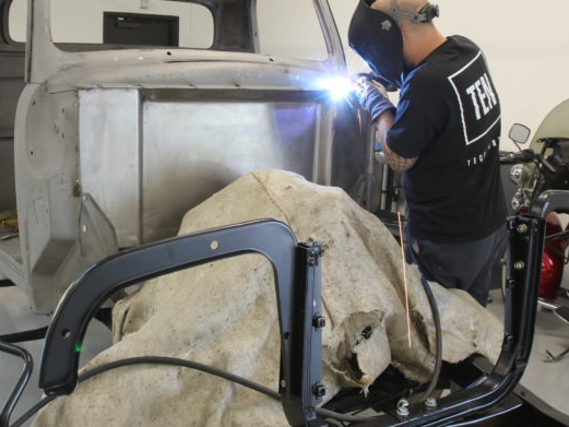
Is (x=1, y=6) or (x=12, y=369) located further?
(x=1, y=6)

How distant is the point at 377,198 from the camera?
3.50 m

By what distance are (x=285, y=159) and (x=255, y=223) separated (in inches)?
71.2

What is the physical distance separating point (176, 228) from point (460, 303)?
130 cm

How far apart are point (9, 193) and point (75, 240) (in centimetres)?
206

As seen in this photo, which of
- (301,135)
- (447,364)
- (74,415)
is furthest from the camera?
(301,135)

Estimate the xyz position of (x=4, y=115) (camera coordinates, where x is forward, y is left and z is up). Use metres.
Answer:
(4.03, 2.03, 0.71)

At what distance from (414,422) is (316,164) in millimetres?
1625

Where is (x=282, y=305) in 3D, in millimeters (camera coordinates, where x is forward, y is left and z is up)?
(1317, 6, -208)

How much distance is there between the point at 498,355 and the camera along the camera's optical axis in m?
2.17

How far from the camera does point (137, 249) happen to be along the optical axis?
1126 mm

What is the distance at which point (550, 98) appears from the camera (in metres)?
5.22

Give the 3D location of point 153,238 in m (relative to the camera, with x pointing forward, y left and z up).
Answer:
(2.67, 0.62, -0.12)

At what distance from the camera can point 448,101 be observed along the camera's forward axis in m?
2.29

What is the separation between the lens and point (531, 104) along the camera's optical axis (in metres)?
5.39

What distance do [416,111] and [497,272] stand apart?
283 centimetres

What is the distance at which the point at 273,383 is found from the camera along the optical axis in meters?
1.80

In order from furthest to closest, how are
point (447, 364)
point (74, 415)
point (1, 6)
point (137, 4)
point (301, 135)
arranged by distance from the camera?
point (137, 4)
point (1, 6)
point (301, 135)
point (447, 364)
point (74, 415)

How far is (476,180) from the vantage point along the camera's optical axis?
247 centimetres

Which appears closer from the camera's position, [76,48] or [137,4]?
[76,48]

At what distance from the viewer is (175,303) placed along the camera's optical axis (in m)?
2.00

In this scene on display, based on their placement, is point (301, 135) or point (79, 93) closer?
point (79, 93)

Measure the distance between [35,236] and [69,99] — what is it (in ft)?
2.23
